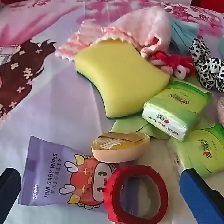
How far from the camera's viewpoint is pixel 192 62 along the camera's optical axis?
8.64 inches

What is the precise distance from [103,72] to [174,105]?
0.079 m

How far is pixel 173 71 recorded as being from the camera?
214 mm

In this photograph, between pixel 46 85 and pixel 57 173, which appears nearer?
pixel 57 173

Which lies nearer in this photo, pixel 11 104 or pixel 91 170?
pixel 91 170

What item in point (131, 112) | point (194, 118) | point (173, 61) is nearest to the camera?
point (194, 118)

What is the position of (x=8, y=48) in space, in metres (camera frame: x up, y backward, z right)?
(0.109, -0.268, -0.171)

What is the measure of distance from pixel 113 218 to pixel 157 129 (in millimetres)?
100

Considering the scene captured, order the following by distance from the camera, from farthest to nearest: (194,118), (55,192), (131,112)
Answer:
(131,112) → (194,118) → (55,192)

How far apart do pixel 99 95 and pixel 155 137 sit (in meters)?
0.079

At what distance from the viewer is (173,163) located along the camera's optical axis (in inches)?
6.86

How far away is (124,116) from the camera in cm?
19.6

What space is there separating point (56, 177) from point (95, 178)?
32mm

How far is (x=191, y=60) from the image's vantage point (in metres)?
0.214

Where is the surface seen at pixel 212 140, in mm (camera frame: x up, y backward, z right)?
(-27, -164, 98)

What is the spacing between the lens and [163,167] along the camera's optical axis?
0.564 feet

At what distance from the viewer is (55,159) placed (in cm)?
15.4

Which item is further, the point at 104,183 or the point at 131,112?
the point at 131,112

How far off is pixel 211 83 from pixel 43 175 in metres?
0.213

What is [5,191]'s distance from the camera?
8.0 cm

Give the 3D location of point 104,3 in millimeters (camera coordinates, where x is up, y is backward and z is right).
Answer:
(225, -346, -12)

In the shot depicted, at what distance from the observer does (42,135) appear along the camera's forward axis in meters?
0.186

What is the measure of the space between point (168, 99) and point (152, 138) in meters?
0.043
